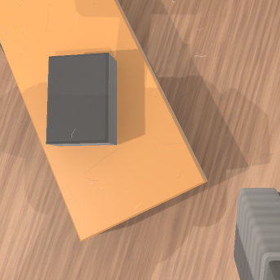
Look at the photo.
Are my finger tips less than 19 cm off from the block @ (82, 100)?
Yep.
